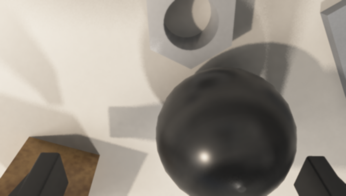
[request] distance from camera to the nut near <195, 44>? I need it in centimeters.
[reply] Roughly 10.4 centimeters.
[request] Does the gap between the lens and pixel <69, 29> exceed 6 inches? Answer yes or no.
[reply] no
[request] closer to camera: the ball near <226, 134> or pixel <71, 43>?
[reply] It's the ball near <226, 134>.
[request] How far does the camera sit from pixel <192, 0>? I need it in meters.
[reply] I'd say 0.106 meters.
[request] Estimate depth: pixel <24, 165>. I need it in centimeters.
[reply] 12.2 centimeters, roughly.
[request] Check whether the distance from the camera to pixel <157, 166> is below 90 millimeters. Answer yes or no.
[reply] no
